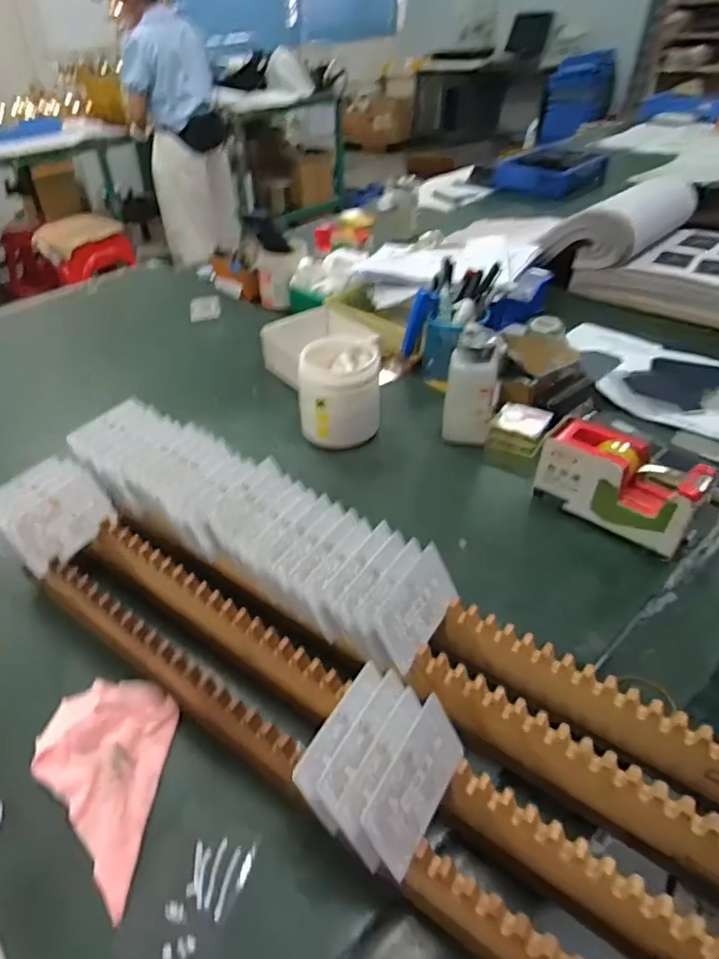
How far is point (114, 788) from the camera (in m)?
0.392
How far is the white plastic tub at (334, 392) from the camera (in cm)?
68.2
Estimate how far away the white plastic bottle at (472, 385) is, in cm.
64.0
